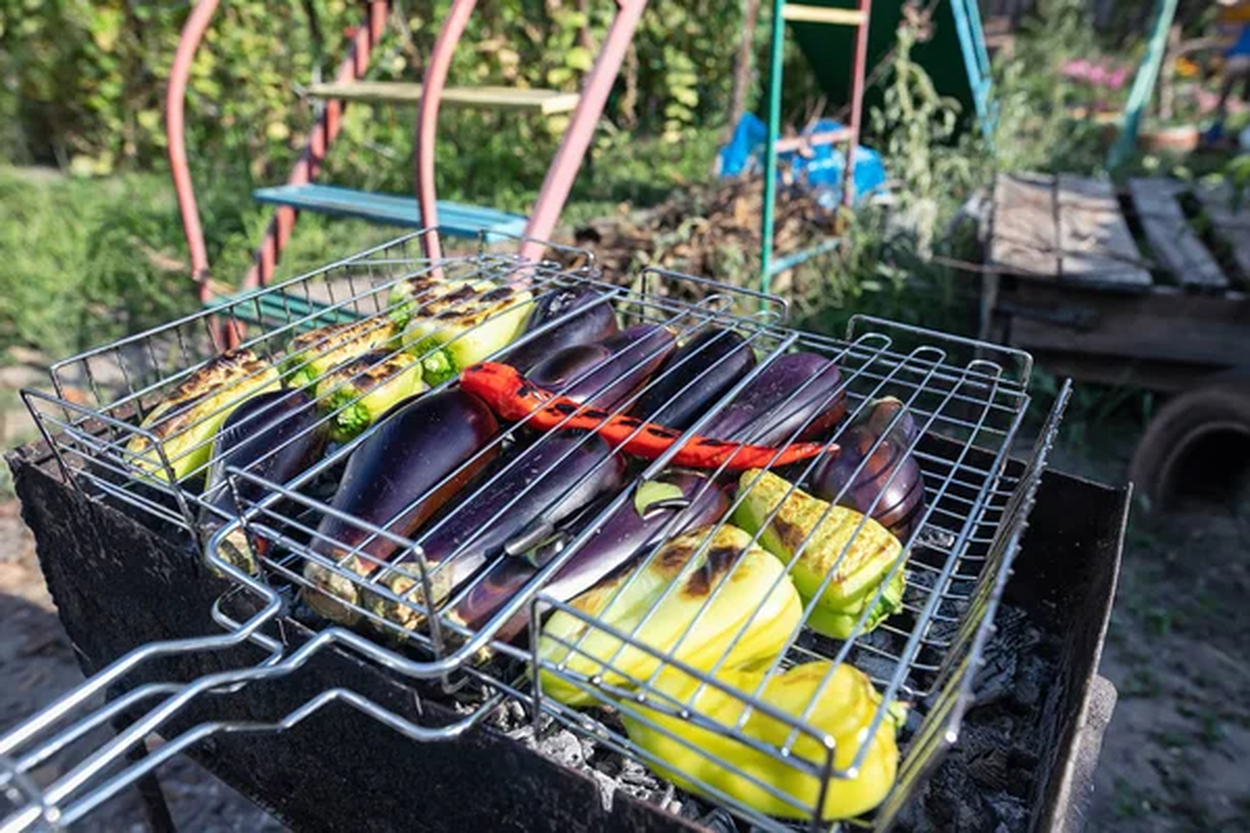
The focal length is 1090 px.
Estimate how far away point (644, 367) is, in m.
0.562
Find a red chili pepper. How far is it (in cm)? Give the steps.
Location: (615, 425)
Opposite edges: (461, 384), (836, 450)
Size in pixels = √((836 − 461)² + (450 − 384)²) = 381 px
True size ≈ 17.8 cm
Depth = focal length × true size / size in pixels = 1090 × 17.8 / 381 = 50.9 cm
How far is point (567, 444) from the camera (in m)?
0.493
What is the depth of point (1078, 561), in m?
0.567
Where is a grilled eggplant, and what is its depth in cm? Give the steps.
Location: (594, 550)
Opposite edges: (455, 619), (719, 488)
Size in pixels = √((719 − 455)² + (619 − 488)²) = 295 px
True size ≈ 12.5 cm
Depth = focal length × true size / size in pixels = 1090 × 12.5 / 295 = 46.2 cm
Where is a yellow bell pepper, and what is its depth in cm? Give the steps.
Location: (771, 769)
Opposite edges: (626, 725), (896, 752)
Size in pixels = √((896 − 626)² + (752 − 725)²) = 271 px
True size ≈ 9.9 cm
Depth = focal length × true size / size in pixels = 1090 × 9.9 / 271 = 39.8 cm
